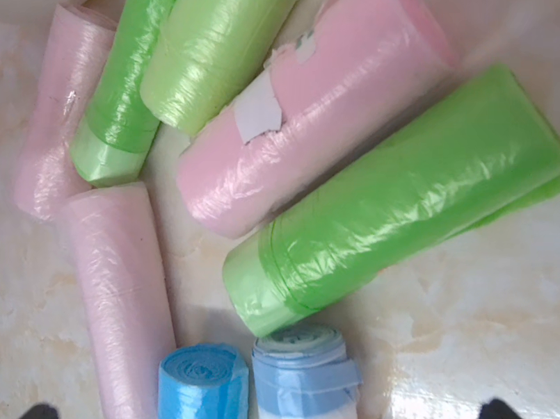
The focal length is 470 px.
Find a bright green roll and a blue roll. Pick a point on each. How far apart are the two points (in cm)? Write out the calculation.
Bright green roll: pixel (476, 160), depth ≈ 15.9 cm
Blue roll: pixel (202, 372), depth ≈ 25.8 cm
Difference in the image plane ≈ 15.1 cm
Depth difference = 25.8 - 15.9 = 9.9 cm
Distance = √(difference in the image plane² + depth difference²) = √(15.1² + 9.9²) = 18.1 cm
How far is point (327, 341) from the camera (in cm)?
21.3
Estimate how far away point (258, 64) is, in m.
0.239
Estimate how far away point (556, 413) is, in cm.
18.1
